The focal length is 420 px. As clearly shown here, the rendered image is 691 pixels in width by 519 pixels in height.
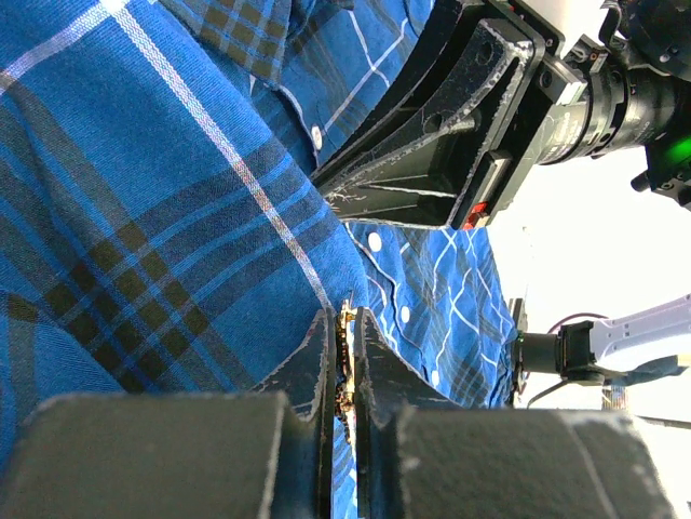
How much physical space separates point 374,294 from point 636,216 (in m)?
0.745

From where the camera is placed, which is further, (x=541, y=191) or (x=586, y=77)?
(x=541, y=191)

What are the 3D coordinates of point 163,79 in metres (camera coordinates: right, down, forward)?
(-0.050, -0.048, 0.110)

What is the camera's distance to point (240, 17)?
155 mm

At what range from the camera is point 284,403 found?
0.038 metres

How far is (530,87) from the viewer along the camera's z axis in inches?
6.71

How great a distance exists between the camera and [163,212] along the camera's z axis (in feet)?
0.408

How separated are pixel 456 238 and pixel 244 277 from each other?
340mm

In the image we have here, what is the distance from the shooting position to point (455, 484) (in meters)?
0.030

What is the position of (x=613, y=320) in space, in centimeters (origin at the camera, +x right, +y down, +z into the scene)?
(34.6, 7.8, 55.4)

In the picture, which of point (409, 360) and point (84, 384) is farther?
point (409, 360)

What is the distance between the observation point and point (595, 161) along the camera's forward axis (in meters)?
0.756

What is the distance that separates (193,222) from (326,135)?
0.135 m

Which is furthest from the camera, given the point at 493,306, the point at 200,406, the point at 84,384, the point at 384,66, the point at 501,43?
the point at 493,306

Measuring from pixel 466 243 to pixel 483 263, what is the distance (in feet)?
0.218

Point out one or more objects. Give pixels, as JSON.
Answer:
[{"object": "brooch", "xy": [346, 353]}]

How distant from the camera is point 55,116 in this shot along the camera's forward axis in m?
0.108

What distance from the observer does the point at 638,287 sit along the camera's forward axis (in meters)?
0.899
